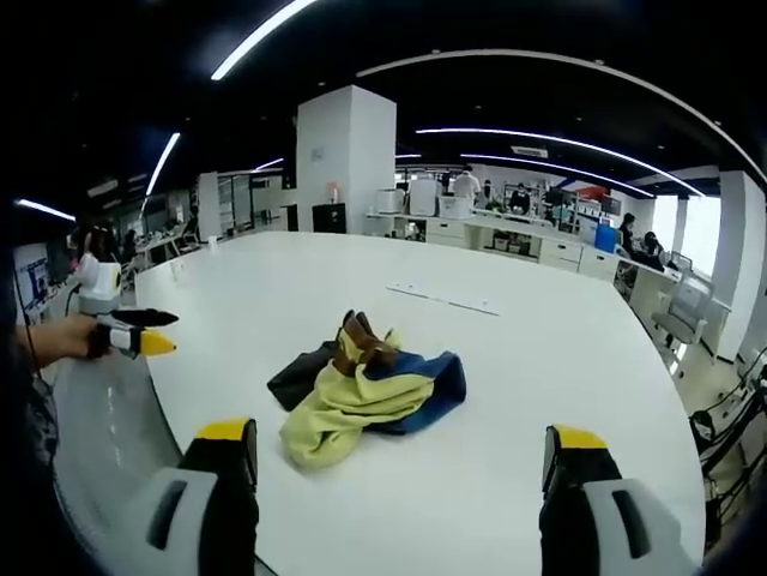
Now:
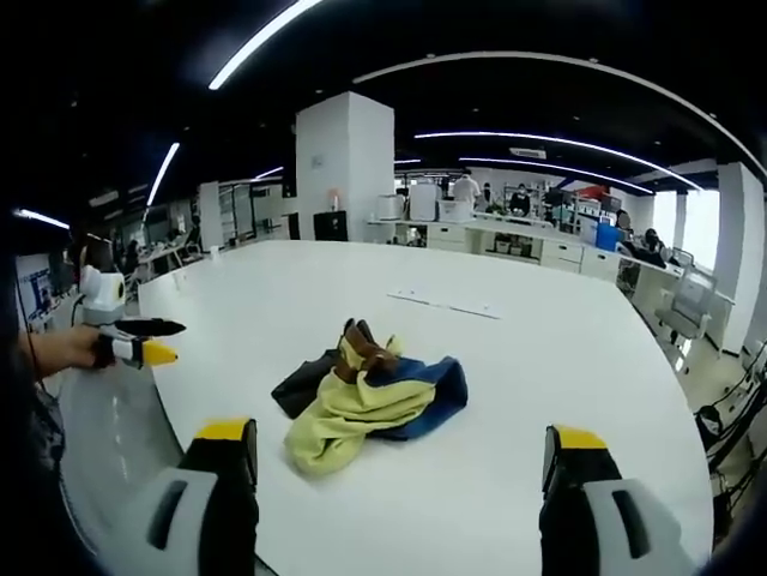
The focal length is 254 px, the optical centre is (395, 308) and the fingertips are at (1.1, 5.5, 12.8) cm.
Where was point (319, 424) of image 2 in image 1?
[316, 417]
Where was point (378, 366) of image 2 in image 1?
[376, 359]
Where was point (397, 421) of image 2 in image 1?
[395, 415]
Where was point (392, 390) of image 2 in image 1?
[391, 384]
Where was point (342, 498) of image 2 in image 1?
[339, 493]
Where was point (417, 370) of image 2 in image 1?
[416, 364]
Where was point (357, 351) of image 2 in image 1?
[356, 343]
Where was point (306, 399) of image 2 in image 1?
[302, 391]
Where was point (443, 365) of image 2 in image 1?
[443, 360]
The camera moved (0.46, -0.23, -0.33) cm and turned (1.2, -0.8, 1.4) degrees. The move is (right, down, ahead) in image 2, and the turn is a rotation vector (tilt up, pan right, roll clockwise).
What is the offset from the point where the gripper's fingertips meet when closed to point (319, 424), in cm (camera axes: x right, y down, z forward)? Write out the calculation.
Match in image 1: (316, 417)
Lens distortion: too large to triangulate
Depth ≈ 23.8 cm
Right of the camera ≈ -7.9 cm
Down from the camera ≈ 12.1 cm
From the fingertips = (right, down, depth) - fingertips = (-7.9, 12.1, 23.8) - (1.1, 5.5, 12.8) = (-9.0, 6.6, 11.0) cm
Between the fingers? no
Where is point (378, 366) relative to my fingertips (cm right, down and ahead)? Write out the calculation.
Match in image 1: (376, 359)
Lens distortion: small
With the camera's turn undone = (376, 359) rotated by (-1.2, 0.8, -1.4) degrees = (381, 365)
Disparity in x = 381 - 378 = 3 px, too small to triangulate
Depth ≈ 29.7 cm
Right of the camera = (x - centre x) * depth / focal length = (378 - 395) * 29.7 / 254 = -2.0 cm
Down from the camera = (y - centre y) * depth / focal length = (366 - 308) * 29.7 / 254 = 6.8 cm
From the fingertips = (right, down, depth) - fingertips = (-2.0, 6.8, 29.7) - (1.1, 5.5, 12.8) = (-3.1, 1.3, 16.9) cm
Between the fingers? no
